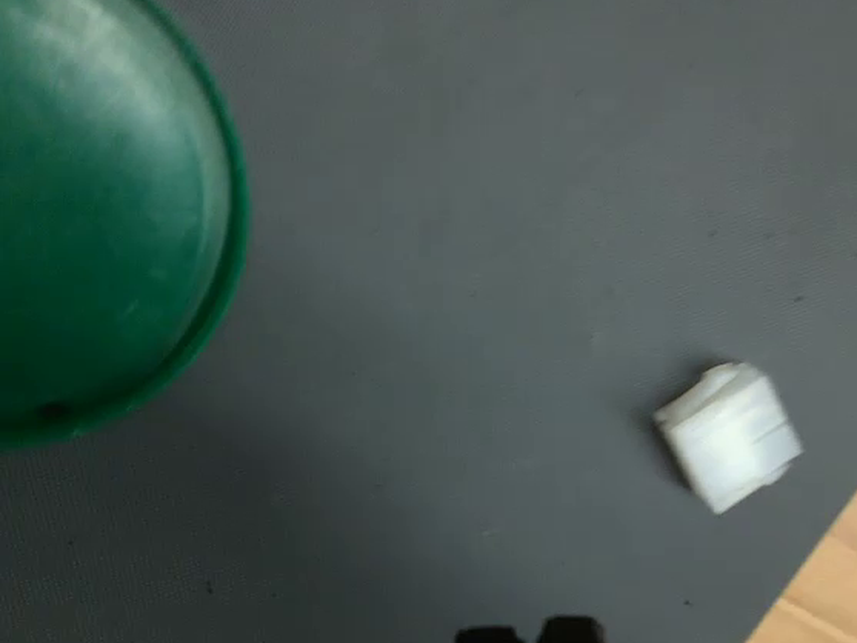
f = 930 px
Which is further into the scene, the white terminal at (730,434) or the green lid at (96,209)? the white terminal
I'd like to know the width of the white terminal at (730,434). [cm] 2.7 cm
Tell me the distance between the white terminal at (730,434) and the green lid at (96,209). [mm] 136 mm
